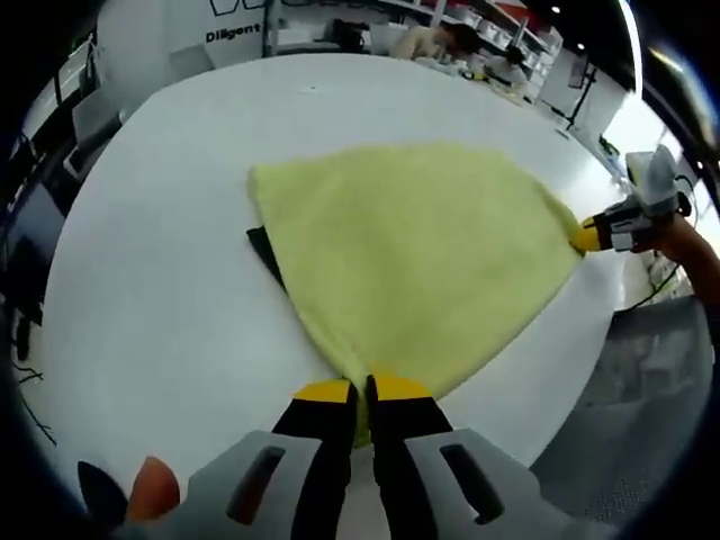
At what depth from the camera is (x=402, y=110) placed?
33.4 cm

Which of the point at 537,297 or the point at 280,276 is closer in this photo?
the point at 280,276

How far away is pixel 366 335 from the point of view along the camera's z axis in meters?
0.133

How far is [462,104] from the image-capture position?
45.8 centimetres

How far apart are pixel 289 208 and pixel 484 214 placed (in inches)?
6.87

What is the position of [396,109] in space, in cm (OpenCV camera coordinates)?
(5.2, -26.6, 33.2)

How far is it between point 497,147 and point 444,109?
0.473 feet

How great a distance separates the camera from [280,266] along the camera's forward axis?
0.149 meters

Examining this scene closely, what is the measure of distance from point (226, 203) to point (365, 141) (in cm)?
17.0

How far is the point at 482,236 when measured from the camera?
18.8cm

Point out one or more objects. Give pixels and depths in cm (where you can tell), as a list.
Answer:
- white table [159,259]
- pale yellow garment [422,253]: 16.6 cm
- template [266,249]: 15.5 cm
- seated person [433,39]

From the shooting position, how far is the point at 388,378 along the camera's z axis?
0.103m

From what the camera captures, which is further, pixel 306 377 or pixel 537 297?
pixel 537 297

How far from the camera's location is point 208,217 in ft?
0.540

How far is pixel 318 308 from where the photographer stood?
0.449ft

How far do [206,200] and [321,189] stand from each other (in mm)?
107

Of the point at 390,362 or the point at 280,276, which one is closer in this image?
the point at 390,362

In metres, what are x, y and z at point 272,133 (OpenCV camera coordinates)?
(-0.113, -0.166, 0.242)
